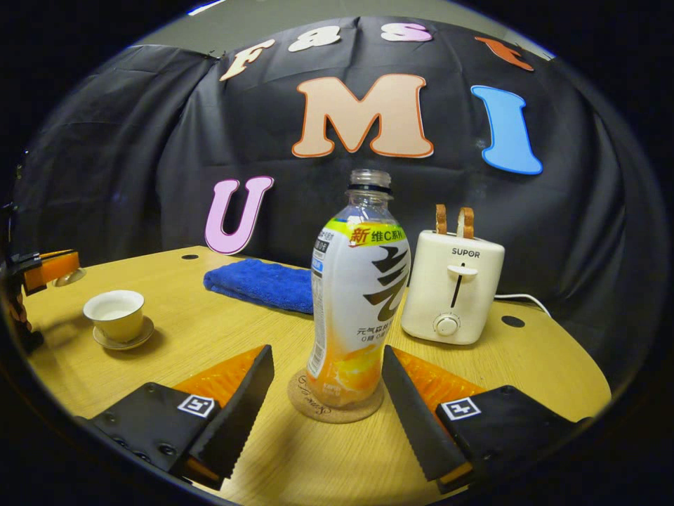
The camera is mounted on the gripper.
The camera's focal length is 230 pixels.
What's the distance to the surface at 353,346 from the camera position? 13.2 centimetres
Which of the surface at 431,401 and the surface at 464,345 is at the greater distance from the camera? the surface at 464,345
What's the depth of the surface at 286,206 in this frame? 68.5 centimetres
